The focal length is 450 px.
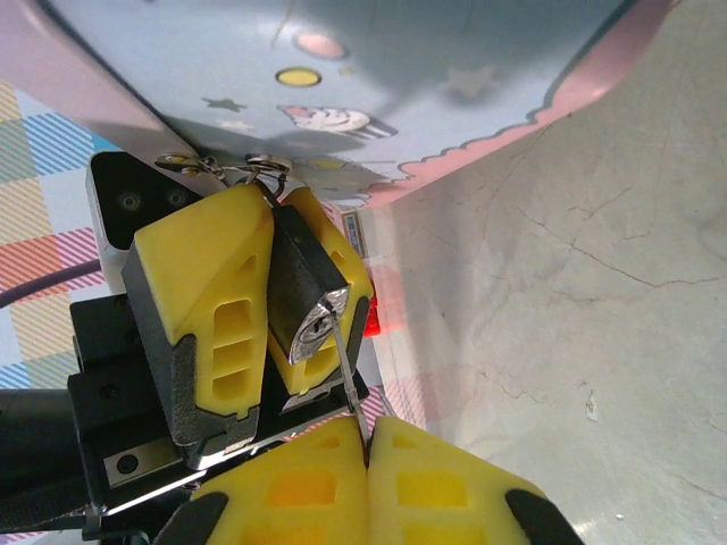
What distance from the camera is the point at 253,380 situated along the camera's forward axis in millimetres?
123

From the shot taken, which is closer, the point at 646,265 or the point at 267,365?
the point at 646,265

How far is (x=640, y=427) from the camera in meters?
0.12

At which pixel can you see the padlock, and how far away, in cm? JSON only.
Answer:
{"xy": [301, 284], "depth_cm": 10.1}

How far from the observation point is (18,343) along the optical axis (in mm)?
658

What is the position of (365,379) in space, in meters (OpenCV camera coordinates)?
(0.011, 0.173, 0.733)

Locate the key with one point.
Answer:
(350, 386)

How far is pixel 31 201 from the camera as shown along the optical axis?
65.3 centimetres

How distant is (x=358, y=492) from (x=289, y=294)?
2.01 inches

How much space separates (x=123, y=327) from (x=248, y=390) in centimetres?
5.9

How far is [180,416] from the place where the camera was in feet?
0.37

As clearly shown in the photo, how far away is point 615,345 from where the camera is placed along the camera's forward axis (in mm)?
123

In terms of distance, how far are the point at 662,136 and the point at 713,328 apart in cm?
4.1

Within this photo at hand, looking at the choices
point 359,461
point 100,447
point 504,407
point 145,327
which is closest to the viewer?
point 359,461

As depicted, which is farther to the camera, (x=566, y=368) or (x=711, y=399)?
(x=566, y=368)

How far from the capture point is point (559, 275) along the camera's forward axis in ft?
0.46

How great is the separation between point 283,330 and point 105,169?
0.367 feet

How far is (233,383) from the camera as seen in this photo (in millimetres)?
121

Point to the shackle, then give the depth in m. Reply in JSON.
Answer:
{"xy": [281, 184], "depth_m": 0.117}

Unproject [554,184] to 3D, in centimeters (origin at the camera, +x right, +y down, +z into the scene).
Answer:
(5.9, -2.7, 13.2)

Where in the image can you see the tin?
[432, 68]
